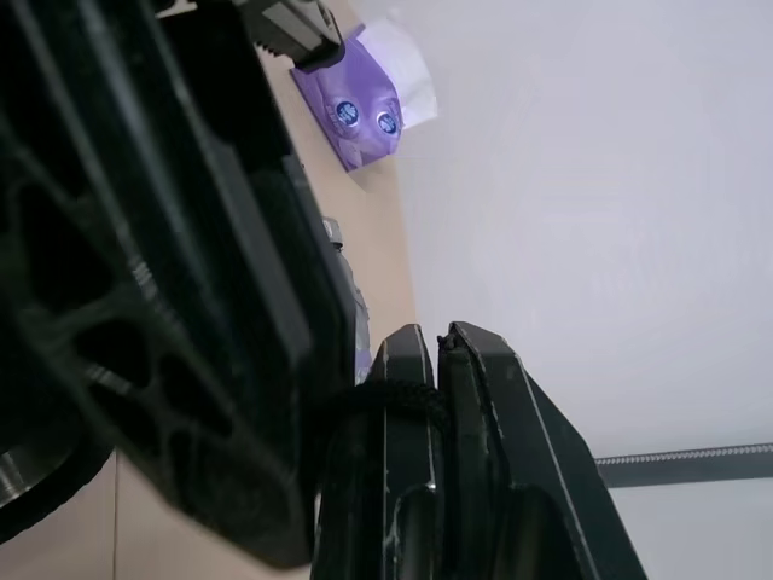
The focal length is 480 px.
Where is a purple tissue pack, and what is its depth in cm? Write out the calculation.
Position in the image: (350, 96)
Endpoints: (317, 121), (391, 82)
Apparent size = sqrt((391 - 317)^2 + (121 - 82)^2) = 84 px
Real size: about 8.0 cm
Distance from the camera = focal length * real size / apparent size = 480 * 8.0 / 84 = 45.7 cm
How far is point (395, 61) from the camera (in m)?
0.458
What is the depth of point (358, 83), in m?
0.442
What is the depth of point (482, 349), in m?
0.074
